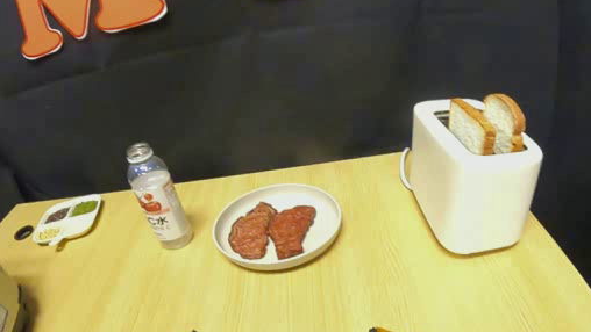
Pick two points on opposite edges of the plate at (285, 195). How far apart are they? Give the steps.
Real span ~ 20.2 cm
Opposite edges: (213, 226), (339, 226)
Span in pixels = 339 - 213 = 126 px
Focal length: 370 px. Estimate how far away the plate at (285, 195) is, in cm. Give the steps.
Depth = focal length * real span / span in pixels = 370 * 20.2 / 126 = 59.3 cm
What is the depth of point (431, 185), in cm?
48.6
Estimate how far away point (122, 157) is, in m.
0.80
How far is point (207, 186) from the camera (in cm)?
76.2
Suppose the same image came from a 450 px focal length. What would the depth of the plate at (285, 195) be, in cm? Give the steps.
Depth = focal length * real span / span in pixels = 450 * 20.2 / 126 = 72.1 cm
